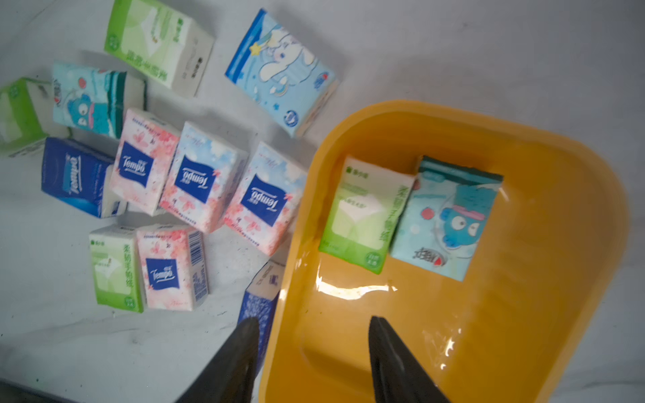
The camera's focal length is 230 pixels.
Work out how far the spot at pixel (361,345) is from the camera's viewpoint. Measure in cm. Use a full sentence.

Along the camera's viewing axis, the spot at pixel (361,345) is 21.0 cm out.

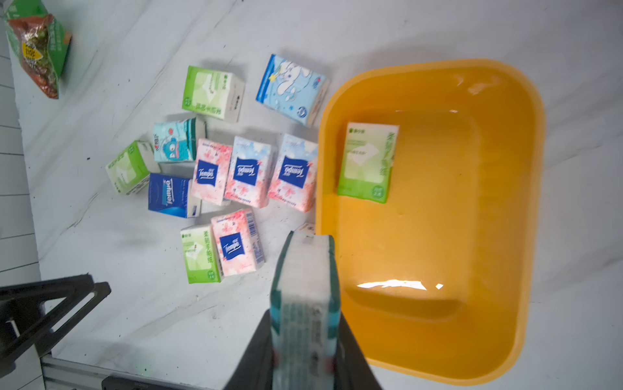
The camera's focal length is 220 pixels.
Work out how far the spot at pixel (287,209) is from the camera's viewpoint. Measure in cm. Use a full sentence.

Along the camera's viewing axis, the spot at pixel (287,209) is 28.5 cm out.

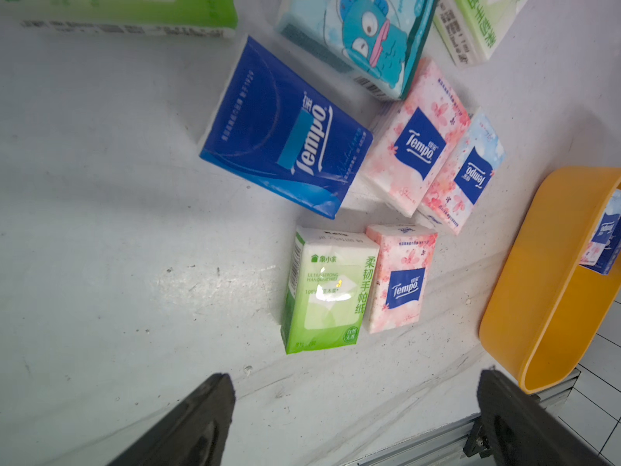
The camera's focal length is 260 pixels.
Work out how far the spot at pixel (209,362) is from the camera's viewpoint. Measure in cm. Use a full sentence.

Along the camera's viewing axis, the spot at pixel (209,362) is 18.4 cm out.

